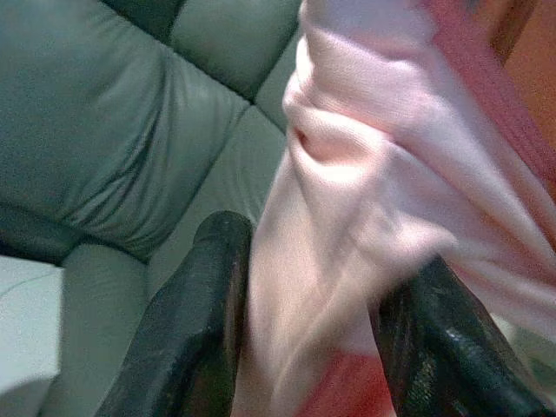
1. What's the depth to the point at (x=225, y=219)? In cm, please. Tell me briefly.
Around 9.0 centimetres.
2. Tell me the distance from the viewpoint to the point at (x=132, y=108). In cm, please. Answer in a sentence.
It's 73.4 centimetres away.
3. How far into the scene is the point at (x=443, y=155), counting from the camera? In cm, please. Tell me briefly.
7.9 centimetres from the camera.
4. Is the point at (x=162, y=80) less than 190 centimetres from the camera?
Yes
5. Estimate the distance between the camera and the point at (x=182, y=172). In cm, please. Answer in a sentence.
Its depth is about 79.1 centimetres.
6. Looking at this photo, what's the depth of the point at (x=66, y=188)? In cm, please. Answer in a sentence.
The depth is 76.0 centimetres.
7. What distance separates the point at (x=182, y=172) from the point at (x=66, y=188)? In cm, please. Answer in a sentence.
It's about 24.8 centimetres.
